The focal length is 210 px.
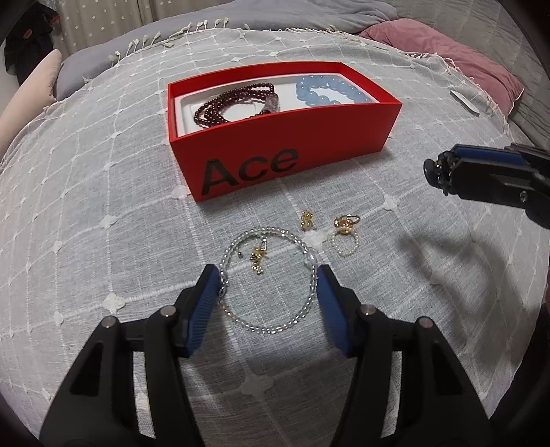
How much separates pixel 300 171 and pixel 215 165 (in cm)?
7.0

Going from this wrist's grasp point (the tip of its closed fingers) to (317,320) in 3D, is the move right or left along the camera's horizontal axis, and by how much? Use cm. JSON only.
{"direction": "right", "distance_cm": 2.9}

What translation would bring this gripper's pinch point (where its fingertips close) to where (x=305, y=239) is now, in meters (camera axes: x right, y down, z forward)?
(0.026, -0.021, 0.004)

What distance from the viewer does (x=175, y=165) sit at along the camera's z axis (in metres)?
0.17

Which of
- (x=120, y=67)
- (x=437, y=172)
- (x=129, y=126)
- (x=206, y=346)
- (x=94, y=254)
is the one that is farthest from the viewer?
(x=120, y=67)

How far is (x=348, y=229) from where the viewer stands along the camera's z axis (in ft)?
0.45

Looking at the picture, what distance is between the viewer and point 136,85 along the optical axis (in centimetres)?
28.3

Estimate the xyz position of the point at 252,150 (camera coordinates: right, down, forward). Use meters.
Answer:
(-0.008, -0.041, 0.126)

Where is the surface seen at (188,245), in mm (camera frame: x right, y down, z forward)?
(-50, 19, 132)

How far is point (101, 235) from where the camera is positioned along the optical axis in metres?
0.13

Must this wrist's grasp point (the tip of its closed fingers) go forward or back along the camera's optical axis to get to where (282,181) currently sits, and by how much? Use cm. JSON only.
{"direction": "forward", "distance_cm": 2.8}

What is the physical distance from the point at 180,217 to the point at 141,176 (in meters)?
0.06

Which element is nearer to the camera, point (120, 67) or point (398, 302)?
point (398, 302)

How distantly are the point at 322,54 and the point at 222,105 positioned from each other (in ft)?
1.05

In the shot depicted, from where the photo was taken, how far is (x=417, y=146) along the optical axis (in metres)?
0.18

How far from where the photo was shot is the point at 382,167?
0.545ft

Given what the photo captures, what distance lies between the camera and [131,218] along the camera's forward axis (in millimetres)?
142

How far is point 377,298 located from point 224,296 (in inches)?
3.70

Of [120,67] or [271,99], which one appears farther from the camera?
[120,67]

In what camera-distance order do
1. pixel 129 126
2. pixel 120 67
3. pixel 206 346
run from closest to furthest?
pixel 206 346 → pixel 129 126 → pixel 120 67

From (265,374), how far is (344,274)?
0.08 metres

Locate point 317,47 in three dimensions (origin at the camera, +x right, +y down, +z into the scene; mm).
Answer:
(102, -336, 313)

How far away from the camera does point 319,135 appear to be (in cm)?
13.6

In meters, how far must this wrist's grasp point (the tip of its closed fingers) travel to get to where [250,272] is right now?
0.01

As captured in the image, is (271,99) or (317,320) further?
(271,99)

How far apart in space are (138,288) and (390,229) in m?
0.18

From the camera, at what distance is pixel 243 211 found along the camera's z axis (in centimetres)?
14.5
